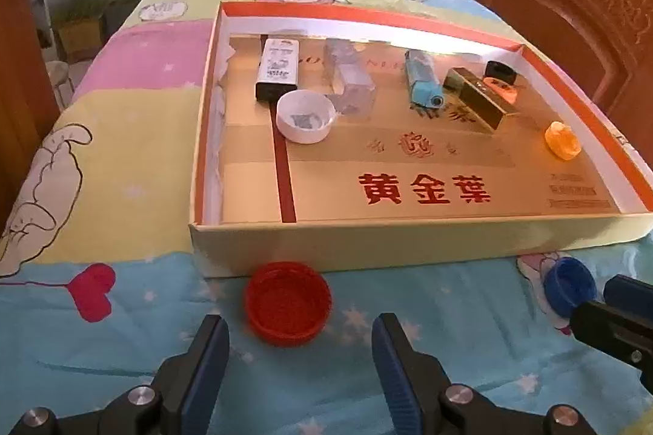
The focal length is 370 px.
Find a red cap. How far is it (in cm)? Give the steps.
Location: (287, 302)
Opposite edges: (242, 304), (332, 304)
Apparent size = 332 - 242 = 90 px
True size: about 3.2 cm
Distance from the camera = focal length * true size / apparent size = 370 * 3.2 / 90 = 13.2 cm
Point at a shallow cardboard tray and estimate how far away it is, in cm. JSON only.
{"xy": [428, 238], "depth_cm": 13.6}
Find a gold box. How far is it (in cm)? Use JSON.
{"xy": [480, 98], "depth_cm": 22.1}
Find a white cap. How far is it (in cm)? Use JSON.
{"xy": [305, 117], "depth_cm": 19.0}
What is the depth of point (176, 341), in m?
0.122
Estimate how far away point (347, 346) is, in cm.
13.1
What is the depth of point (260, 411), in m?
0.112
